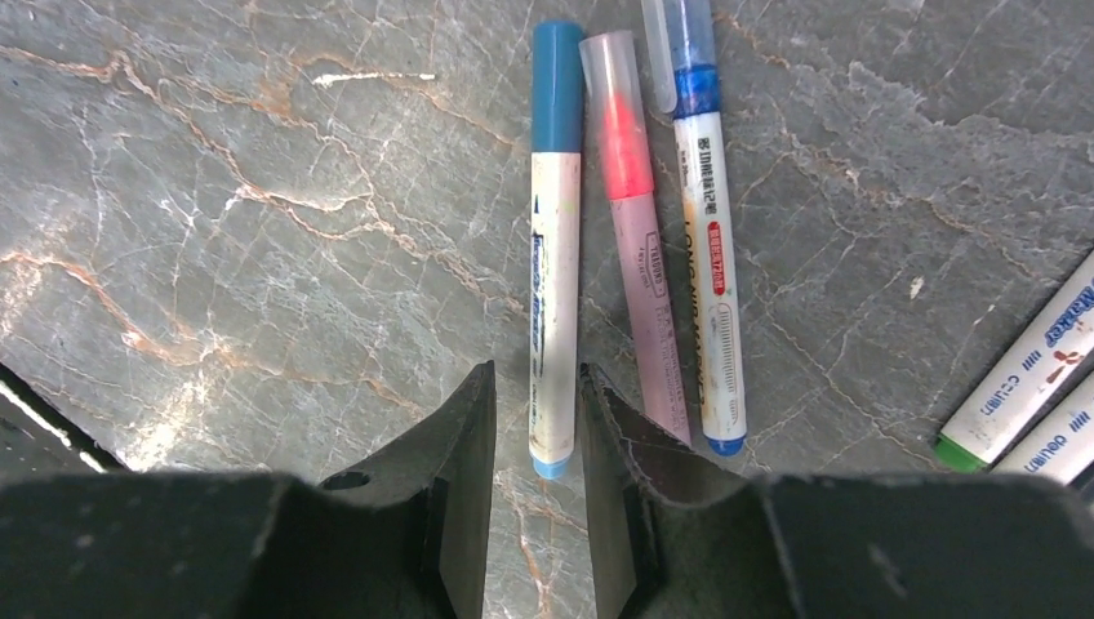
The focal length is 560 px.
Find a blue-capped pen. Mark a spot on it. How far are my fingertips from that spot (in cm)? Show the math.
Where the fingertips would meet: at (538, 374), depth ≈ 15.0 cm
Blue-capped pen: at (555, 284), depth ≈ 14.8 cm
Forward = object depth - fingertip depth = 14.8 - 15.0 = -0.2 cm
Right of the fingertips ≈ 0.5 cm
Down from the fingertips ≈ -2.4 cm
Straight-line distance = √(forward² + right² + down²) = √((-0.2)² + 0.5² + (-2.4)²) = 2.5 cm
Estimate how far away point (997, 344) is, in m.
0.15
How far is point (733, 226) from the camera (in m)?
0.15
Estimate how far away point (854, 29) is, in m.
0.13
